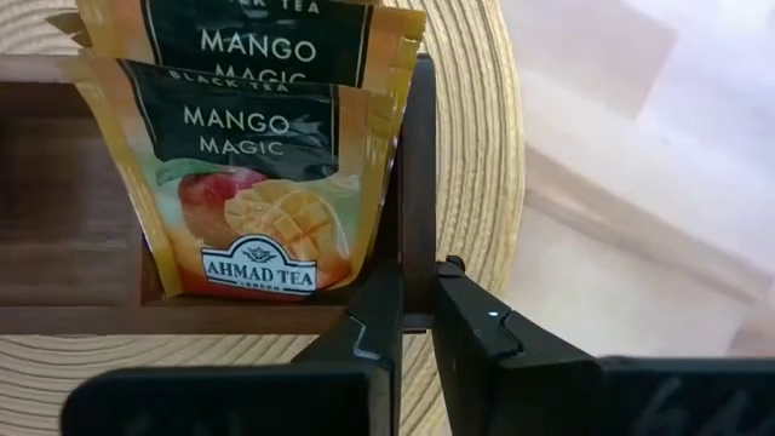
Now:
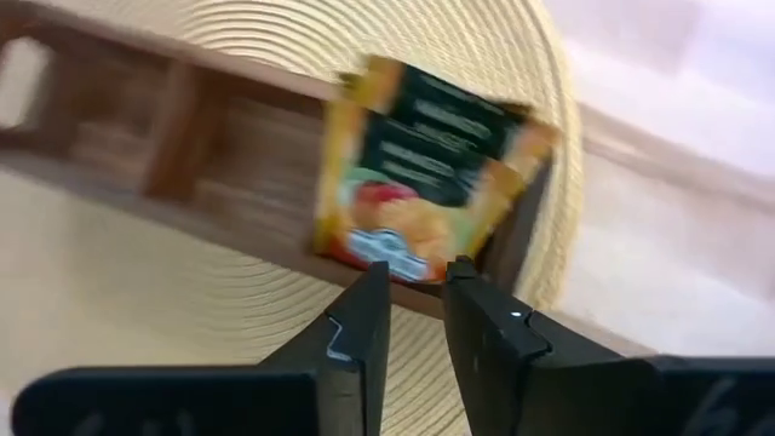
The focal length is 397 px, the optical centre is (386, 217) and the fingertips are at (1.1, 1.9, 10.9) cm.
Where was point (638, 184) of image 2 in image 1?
[582, 250]
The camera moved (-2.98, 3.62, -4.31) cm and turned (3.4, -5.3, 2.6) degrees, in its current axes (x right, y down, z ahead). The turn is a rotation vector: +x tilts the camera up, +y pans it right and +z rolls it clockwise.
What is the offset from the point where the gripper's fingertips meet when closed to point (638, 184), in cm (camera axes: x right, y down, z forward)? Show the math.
Same point in image 1: (582, 250)
Lens distortion: small
Without the rotation = (582, 250) rotated by (-3.4, 5.3, -2.6) degrees = (633, 266)
Parallax in y = 266 - 184 = 82 px
Pixels from centre = 266 - 217 = 49 px
Depth = (focal length · move down - pixels from centre · move ahead) / parallax = (397 · 3.62 - 49 · (-4.31)) / 82 = (1437.14 - (-211.19)) / 82 = 1648.33 / 82 = 20.1 cm
Right of the camera = (x - centre x) · depth / focal length = (638 - 386) · 20.1 / 397 = 12.8 cm
Down from the camera = (y - centre y) · depth / focal length = (184 - 217) · 20.1 / 397 = -1.7 cm
Offset = (right, down, depth) - fingertips = (12.8, -1.7, 20.1) - (1.1, 1.9, 10.9) = (11.7, -3.6, 9.2) cm
Between the fingers? no
